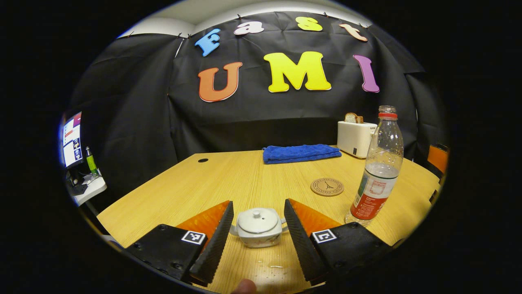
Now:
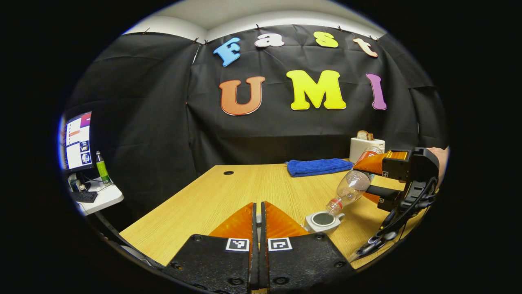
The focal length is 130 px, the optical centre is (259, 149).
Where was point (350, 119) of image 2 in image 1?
[337, 100]
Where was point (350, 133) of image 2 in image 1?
[337, 116]
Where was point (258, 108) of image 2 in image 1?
[235, 92]
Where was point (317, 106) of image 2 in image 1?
[297, 87]
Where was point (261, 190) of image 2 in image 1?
[226, 178]
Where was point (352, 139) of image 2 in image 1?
[339, 123]
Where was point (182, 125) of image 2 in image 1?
[164, 117]
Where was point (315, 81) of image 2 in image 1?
[295, 63]
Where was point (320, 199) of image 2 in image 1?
[286, 190]
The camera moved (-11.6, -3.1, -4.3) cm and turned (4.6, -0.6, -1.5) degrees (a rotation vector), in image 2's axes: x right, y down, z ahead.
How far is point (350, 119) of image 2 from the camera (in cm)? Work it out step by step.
Match in image 1: (337, 100)
Lens distortion: too large to triangulate
Estimated depth ≈ 62.8 cm
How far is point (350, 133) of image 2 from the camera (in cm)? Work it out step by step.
Match in image 1: (337, 116)
Lens distortion: too large to triangulate
Estimated depth ≈ 64.4 cm
